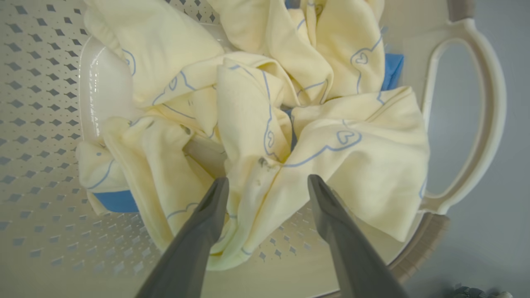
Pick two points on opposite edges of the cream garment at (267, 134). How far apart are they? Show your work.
Actual span ≈ 21.4 cm
Endpoints: (101, 134), (426, 134)
Apparent span = 426 - 101 = 325 px
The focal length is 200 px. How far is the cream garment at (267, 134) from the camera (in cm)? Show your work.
Distance = focal length × actual span / apparent span = 200 × 21.4 / 325 = 13.2 cm
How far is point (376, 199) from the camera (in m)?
0.121
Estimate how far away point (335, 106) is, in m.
0.131
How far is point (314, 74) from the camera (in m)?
0.139
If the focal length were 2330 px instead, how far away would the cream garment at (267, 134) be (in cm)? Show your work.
Distance = focal length × actual span / apparent span = 2330 × 21.4 / 325 = 153.4 cm
